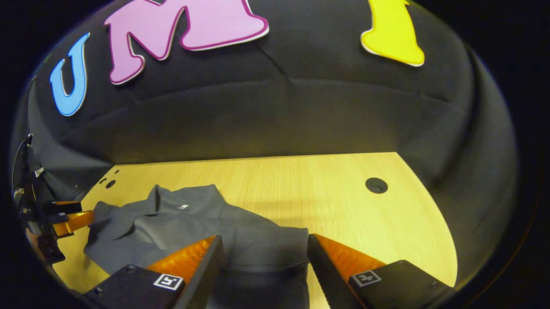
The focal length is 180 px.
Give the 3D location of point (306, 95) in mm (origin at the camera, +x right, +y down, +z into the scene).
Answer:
(61, -124, 300)

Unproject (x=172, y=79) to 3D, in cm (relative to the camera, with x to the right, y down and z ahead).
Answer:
(-18.8, -16.6, 25.4)

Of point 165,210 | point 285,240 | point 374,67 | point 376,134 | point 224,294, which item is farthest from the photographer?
point 376,134

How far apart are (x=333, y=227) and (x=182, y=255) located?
0.804ft

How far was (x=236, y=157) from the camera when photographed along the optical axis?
1.457 feet

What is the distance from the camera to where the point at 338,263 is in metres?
0.08

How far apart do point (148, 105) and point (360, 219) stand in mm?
506

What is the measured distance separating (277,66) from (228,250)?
1.087 feet

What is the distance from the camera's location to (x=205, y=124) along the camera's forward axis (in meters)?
0.35

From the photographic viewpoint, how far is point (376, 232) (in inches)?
9.08

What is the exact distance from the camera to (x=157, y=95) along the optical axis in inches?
10.78

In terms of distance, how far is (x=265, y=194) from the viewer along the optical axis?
1.112 ft

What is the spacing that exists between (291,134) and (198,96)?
216mm

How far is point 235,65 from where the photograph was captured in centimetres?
25.0

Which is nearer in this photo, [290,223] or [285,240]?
[285,240]

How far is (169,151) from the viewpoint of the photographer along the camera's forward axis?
1.374 feet

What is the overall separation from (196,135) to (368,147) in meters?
0.43

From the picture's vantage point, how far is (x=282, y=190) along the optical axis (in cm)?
34.5

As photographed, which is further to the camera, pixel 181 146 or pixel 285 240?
pixel 181 146

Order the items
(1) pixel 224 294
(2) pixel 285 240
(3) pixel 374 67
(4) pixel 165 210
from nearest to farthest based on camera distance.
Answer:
(1) pixel 224 294
(2) pixel 285 240
(3) pixel 374 67
(4) pixel 165 210

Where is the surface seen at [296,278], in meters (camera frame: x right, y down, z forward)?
(0.032, 0.174, 0.161)

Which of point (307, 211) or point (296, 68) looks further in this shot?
point (307, 211)

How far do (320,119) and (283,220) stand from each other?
0.24 metres
